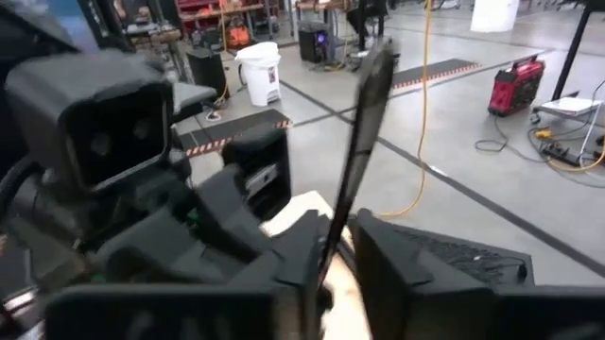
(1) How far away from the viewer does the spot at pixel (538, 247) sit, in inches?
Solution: 59.0in
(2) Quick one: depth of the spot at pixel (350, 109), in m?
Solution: 3.077m
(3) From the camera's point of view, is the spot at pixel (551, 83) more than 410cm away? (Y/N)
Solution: N
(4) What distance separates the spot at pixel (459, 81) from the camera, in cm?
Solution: 338.6cm
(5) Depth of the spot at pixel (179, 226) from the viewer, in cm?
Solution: 12.6cm
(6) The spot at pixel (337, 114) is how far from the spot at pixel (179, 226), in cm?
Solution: 296.3cm
